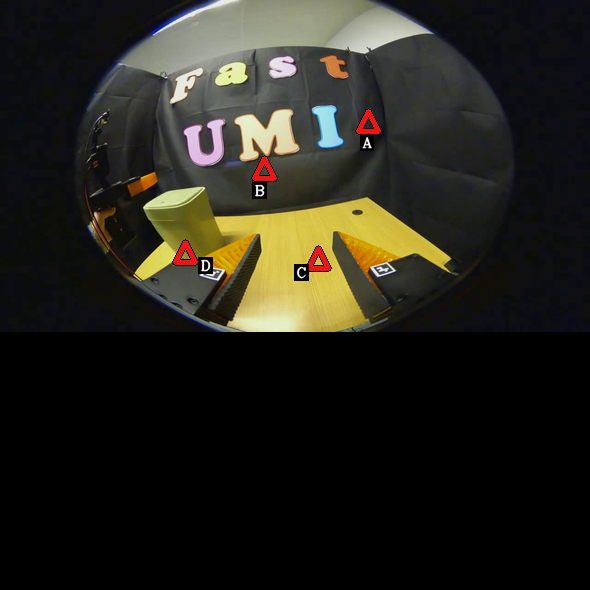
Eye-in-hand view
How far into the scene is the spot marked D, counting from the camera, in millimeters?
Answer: Estimated at 347 millimetres.
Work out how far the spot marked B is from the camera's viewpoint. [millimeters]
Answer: Approximately 851 millimetres.
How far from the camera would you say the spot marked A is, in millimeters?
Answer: That's 817 millimetres.
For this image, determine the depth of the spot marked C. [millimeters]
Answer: The spot marked C sits about 428 millimetres away.
